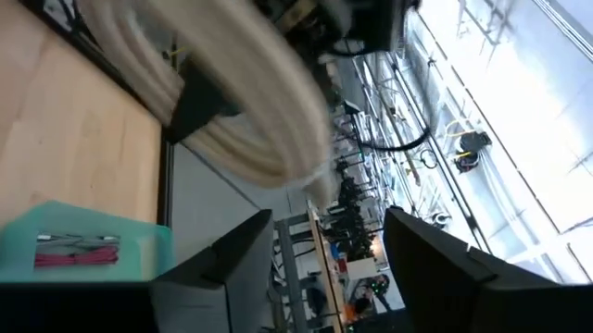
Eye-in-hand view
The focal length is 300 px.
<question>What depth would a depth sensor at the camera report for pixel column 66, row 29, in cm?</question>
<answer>54.6 centimetres</answer>
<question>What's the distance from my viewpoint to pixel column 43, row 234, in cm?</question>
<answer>39.4 centimetres</answer>
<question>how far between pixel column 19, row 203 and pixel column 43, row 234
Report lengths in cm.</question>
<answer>5.4 centimetres</answer>
